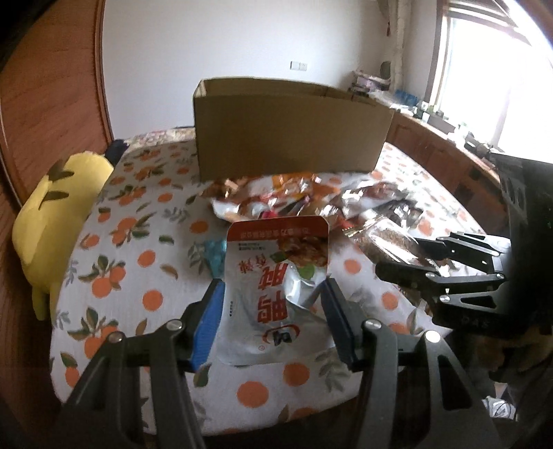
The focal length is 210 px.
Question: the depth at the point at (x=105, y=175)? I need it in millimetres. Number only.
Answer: 397

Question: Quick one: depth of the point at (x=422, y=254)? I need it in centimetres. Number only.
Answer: 15.9

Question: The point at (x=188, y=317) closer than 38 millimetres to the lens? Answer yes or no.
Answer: No

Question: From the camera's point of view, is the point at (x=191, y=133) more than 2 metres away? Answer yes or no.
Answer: No

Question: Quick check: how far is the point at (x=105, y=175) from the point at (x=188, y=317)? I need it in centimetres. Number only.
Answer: 53.5

